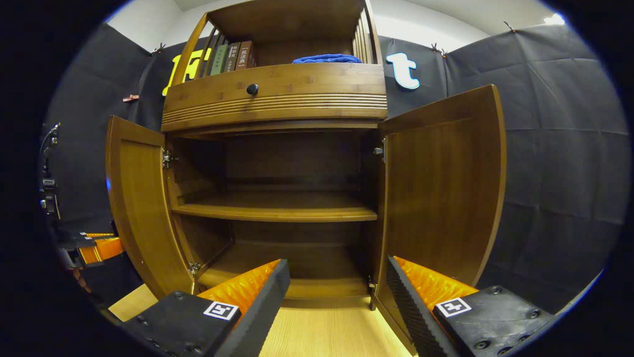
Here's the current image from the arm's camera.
Input: What's the front-to-back distance from the surface at (365, 150) to the surface at (424, 48), relative to the camera in m? No need to be exact. Just the number.
Output: 0.31
Input: is the surface at (369, 161) closer than 0.8 meters to the camera
Output: yep
Input: Q: distance between the surface at (424, 48) and the surface at (189, 132) in m? No need to be exact. Just the number.
Output: 1.38
Input: How far back from the lens is the surface at (362, 187) in m? No need to be exact. Just the number.
Output: 0.65
Input: Estimate the real-world distance between the surface at (362, 187) and the surface at (365, 150). I need it in m. No need to be exact. Just the number.
Output: 0.15
Input: How much is the distance from the surface at (369, 161) to the surface at (419, 80) in m? No need to be exact. Just the number.
Output: 0.81
Input: Please tell me the depth of the surface at (419, 80) as seen from the camera. I need it in m. No need to be exact. Just the number.
Output: 0.89
Input: Depth difference? the surface at (189, 132) vs. the surface at (483, 207). I need it in m. No need to be exact. Just the number.
Output: 0.25
